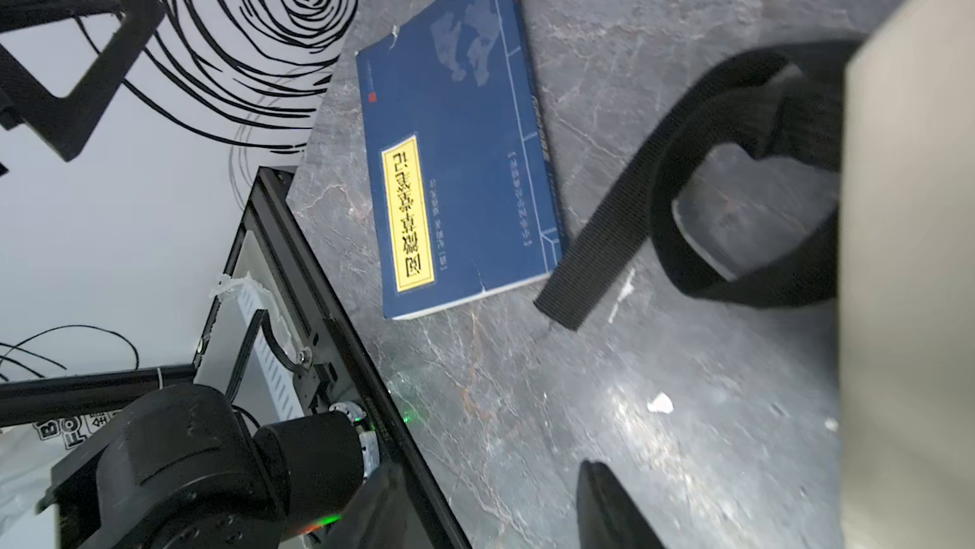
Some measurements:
<question>In this picture, the book near 460,169 is left of the gripper or right?</question>
<answer>Pretty sure it's left.</answer>
<question>In gripper-forward terms, how far away is the book near 460,169 from the tips?</question>
<answer>Close to 185 mm.</answer>
